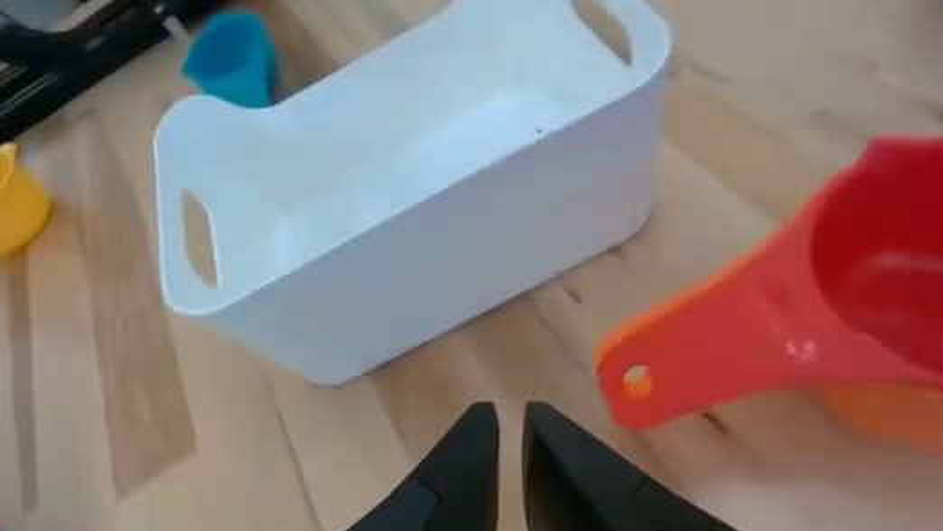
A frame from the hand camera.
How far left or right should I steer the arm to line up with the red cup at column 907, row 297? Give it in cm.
13.7 to the right
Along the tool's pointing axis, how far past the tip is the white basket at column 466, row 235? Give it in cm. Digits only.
10.8
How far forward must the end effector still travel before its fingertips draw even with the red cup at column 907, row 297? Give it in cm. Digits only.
8.5
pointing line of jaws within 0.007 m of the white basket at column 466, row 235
nope
